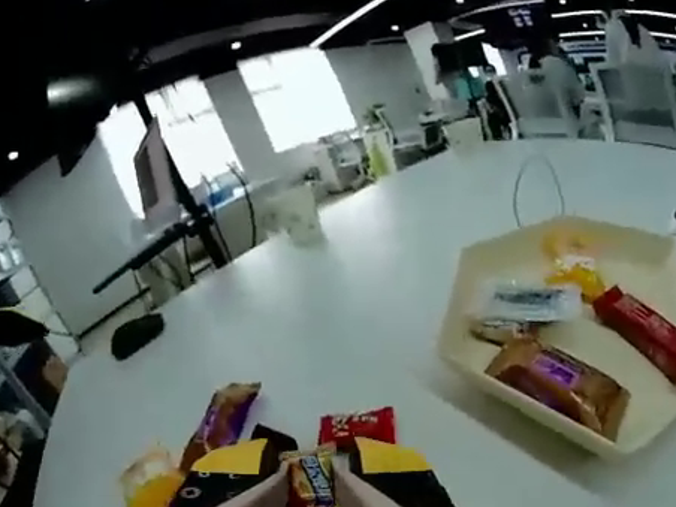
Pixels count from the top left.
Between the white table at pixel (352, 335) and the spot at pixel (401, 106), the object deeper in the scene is the spot at pixel (401, 106).
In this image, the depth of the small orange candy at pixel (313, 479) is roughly 9.2 cm.
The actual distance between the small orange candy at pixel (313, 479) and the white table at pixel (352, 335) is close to 15.5 cm.
